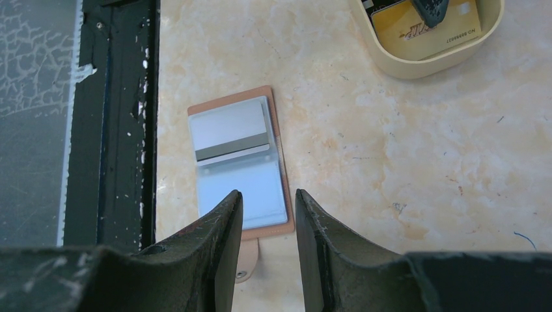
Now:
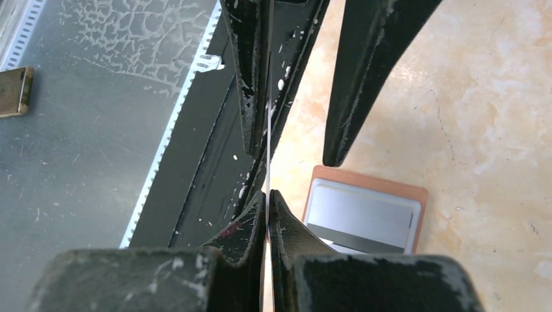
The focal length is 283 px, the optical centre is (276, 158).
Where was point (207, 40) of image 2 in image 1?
[77, 56]
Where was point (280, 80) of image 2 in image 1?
[144, 61]
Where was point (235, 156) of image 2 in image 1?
[129, 133]
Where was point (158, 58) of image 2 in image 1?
[40, 88]
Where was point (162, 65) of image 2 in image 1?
[45, 91]
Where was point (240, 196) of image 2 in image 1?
[142, 161]
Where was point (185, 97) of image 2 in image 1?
[72, 107]
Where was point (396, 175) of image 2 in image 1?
[247, 87]
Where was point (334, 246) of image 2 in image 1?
[220, 157]
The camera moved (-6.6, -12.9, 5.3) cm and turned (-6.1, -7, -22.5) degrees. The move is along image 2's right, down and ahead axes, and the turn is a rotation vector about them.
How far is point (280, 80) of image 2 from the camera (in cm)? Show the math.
Match in image 1: (144, 61)
Lens distortion: small
Corrected for the turn = (144, 61) rotated by (6.1, 7, 22.5) degrees = (230, -7)
Shift in y = -7 - 80 = -87 px
Pixels from centre = -7 - 158 = -165 px
Depth = (focal length * move down - pixels from centre * move ahead) / shift = (283 * (-12.9) - (-165) * 5.3) / (-87) = (-3650.7 - (-874.5)) / (-87) = -2776.2 / (-87) = 31.9 cm
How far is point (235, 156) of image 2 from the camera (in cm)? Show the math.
Match in image 1: (129, 133)
Lens distortion: small
Corrected for the turn = (129, 133) rotated by (6.1, 7, 22.5) degrees = (192, 58)
Shift in y = 58 - 156 = -98 px
Pixels from centre = 58 - 158 = -100 px
Depth = (focal length * move down - pixels from centre * move ahead) / shift = (283 * (-12.9) - (-100) * 5.3) / (-98) = (-3650.7 - (-530)) / (-98) = -3120.7 / (-98) = 31.8 cm
